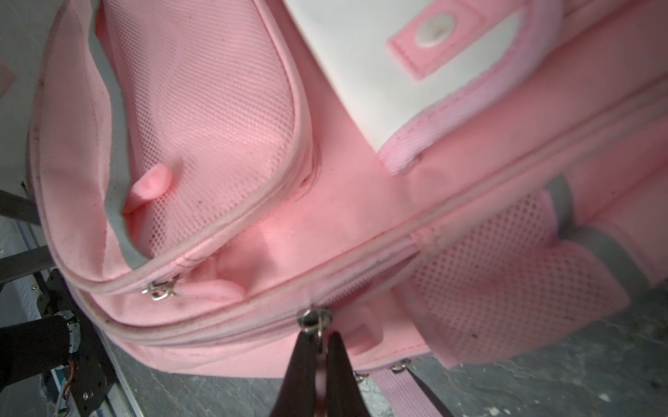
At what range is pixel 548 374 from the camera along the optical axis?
15.0cm

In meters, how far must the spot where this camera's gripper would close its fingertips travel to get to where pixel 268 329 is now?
0.021

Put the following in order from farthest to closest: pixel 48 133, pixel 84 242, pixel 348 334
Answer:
pixel 48 133 → pixel 84 242 → pixel 348 334

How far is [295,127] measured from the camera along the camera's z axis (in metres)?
0.084

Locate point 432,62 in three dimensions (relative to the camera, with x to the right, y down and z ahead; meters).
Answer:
(0.035, -0.042, 0.072)

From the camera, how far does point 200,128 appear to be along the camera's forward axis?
0.327ft

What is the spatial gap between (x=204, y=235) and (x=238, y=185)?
0.073 feet

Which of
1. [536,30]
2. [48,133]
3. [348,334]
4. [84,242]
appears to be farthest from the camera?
[48,133]

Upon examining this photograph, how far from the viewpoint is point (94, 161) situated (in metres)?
0.129

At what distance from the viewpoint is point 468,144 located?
0.075 meters

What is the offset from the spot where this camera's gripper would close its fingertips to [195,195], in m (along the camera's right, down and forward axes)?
(-0.050, -0.055, 0.001)

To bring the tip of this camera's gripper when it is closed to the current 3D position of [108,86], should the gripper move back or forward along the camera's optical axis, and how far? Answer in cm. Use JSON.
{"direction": "forward", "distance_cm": 4.1}

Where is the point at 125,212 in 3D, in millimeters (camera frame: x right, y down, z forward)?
(-90, 2, 108)

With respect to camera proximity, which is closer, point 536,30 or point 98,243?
point 536,30

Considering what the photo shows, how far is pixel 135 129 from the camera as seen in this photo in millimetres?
119

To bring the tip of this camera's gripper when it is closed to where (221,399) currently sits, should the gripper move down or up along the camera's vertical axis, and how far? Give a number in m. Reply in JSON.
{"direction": "down", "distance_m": 0.131}

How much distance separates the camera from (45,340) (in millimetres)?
298

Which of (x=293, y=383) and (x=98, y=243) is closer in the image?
(x=293, y=383)

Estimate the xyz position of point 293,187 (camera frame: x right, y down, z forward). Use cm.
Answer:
(-1.0, -0.7, 8.7)

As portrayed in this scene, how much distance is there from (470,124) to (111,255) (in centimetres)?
15.5

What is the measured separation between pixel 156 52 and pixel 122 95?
3.0 centimetres

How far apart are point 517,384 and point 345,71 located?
210mm

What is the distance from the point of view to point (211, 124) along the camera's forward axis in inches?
3.85

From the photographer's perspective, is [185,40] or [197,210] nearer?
[197,210]

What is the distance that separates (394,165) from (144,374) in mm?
371

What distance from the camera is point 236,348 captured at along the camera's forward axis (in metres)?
0.105
